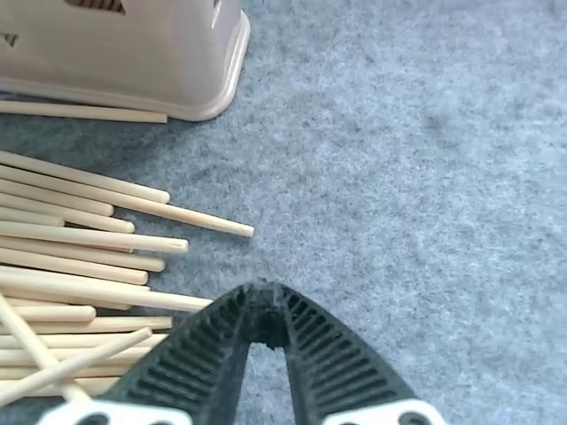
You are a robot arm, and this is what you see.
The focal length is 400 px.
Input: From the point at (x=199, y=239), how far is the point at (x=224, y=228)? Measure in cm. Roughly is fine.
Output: 1
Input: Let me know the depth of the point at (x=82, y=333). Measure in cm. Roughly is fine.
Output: 15
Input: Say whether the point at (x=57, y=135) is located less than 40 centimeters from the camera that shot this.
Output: Yes
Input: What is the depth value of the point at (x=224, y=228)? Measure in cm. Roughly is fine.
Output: 17
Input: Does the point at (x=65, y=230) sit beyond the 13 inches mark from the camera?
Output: No
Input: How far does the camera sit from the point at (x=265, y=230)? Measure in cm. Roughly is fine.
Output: 17
